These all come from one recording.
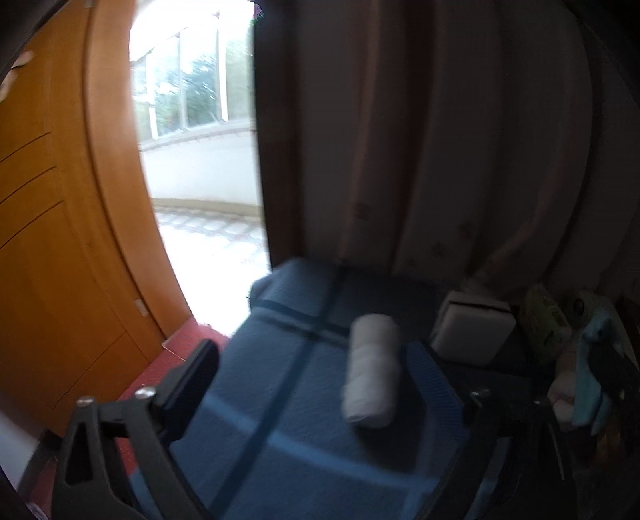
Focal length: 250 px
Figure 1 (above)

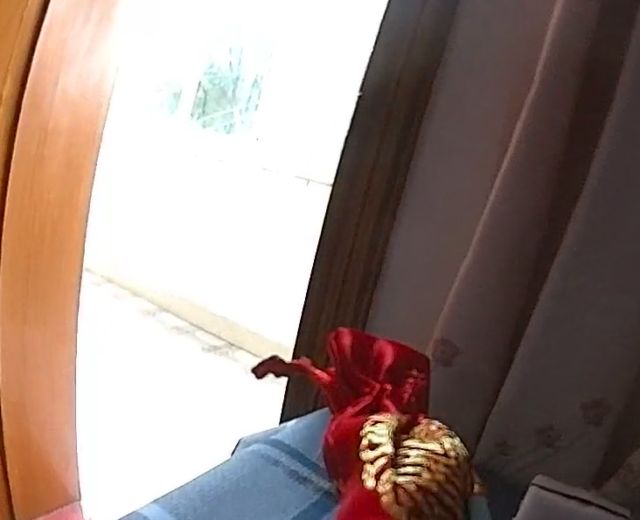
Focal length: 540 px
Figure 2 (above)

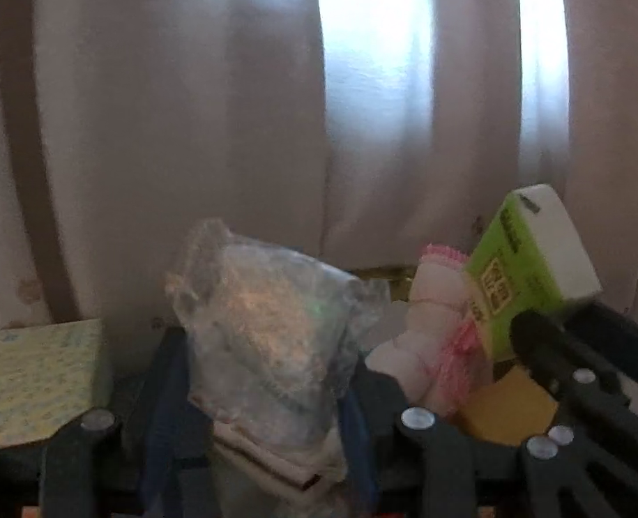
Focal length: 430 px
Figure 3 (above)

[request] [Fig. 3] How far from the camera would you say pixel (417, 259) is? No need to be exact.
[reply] roughly 37 centimetres
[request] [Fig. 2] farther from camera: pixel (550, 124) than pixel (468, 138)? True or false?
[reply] false
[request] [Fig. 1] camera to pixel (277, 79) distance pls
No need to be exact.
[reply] roughly 20 centimetres
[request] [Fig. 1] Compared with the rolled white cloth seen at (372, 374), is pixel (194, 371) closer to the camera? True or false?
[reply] true
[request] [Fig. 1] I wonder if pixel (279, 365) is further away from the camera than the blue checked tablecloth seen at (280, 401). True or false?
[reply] true
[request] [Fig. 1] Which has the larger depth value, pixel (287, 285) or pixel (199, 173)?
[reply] pixel (199, 173)
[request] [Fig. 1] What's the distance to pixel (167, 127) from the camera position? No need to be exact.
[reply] roughly 194 centimetres
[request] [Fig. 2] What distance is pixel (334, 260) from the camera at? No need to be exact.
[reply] roughly 44 centimetres
